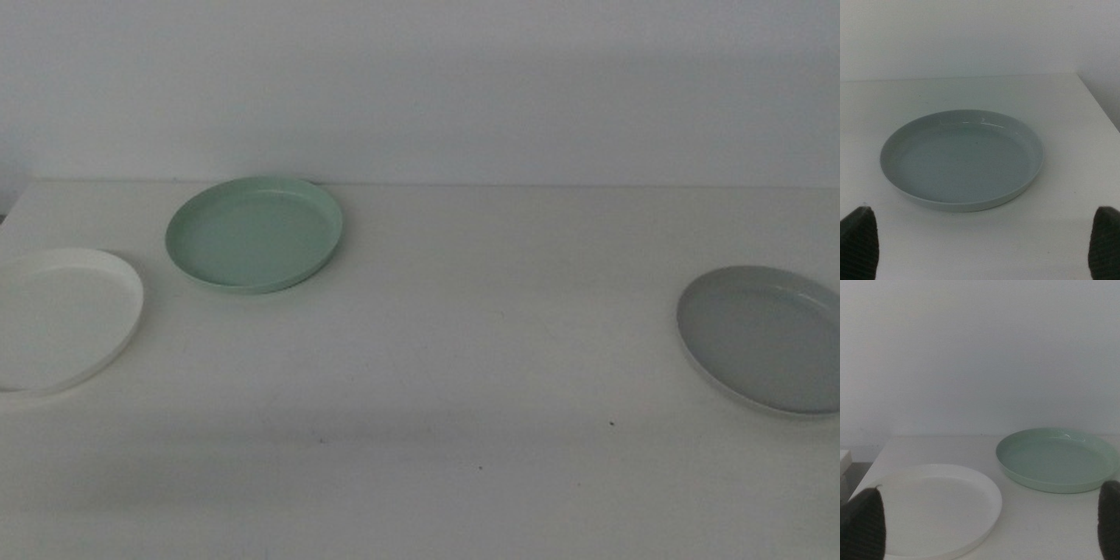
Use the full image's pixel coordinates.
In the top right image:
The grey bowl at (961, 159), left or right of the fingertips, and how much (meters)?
left 0.012 m

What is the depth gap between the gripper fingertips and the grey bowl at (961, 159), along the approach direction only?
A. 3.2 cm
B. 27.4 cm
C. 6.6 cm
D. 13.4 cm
B. 27.4 cm

